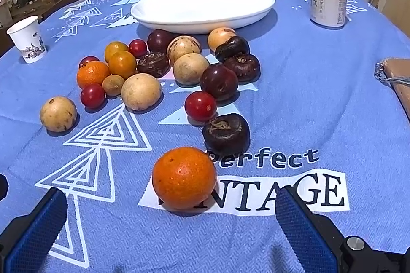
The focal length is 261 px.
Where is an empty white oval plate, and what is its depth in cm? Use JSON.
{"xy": [205, 5], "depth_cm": 48.3}
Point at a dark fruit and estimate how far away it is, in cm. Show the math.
Location: (226, 133)
Endpoints: (204, 140), (249, 132)
Size in pixels = √((249 − 204)² + (140 − 132)²) = 46 px
Physical size ≈ 3.9 cm
Distance from the camera = focal length × physical size ÷ size in pixels = 261 × 3.9 ÷ 46 = 22.1 cm
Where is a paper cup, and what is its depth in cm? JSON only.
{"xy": [28, 38], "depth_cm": 45.0}
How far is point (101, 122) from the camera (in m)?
0.29
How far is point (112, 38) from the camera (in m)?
0.47
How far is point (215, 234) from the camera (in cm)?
16.7
